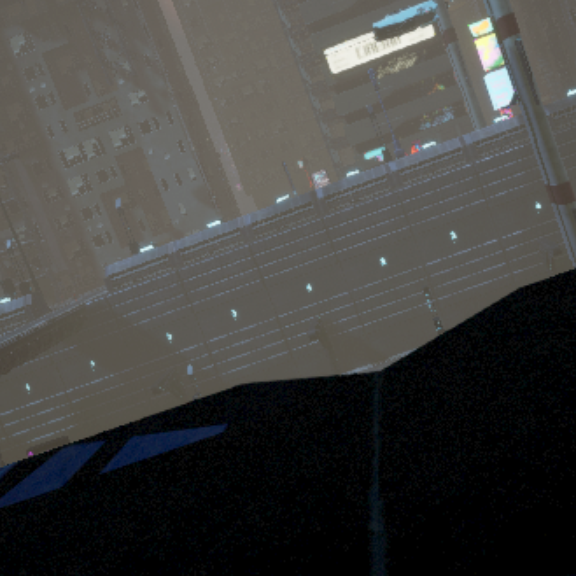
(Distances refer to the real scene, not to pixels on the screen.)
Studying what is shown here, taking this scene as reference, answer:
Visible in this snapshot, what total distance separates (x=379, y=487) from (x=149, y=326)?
4647cm

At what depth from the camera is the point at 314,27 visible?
2003 inches

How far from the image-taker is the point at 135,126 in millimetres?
57267

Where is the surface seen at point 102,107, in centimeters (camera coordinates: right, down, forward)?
(-1872, -1871, 5835)

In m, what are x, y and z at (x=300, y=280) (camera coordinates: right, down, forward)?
(1.12, -0.73, 43.65)

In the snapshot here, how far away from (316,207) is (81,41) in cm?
3515

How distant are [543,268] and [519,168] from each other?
25.5 feet

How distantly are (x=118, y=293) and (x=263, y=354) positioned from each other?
12.2 metres

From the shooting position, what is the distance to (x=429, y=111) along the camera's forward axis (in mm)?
49622

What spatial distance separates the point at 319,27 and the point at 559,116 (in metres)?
24.7

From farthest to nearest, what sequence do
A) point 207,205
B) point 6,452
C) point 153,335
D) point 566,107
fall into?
point 207,205, point 6,452, point 153,335, point 566,107

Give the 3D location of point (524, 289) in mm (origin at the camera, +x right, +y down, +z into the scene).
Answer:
(741, 4, 1686)

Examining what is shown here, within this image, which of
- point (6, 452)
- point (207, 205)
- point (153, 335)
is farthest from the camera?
point (207, 205)

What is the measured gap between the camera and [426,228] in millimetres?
40885

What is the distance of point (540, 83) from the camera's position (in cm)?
5847

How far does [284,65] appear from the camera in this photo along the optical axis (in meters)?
75.8

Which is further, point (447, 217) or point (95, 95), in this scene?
point (95, 95)

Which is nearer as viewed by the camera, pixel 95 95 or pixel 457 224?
pixel 457 224

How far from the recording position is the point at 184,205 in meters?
58.3

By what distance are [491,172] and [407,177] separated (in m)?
6.24

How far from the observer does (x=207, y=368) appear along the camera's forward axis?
4624 centimetres

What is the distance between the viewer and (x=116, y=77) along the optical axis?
5645 centimetres
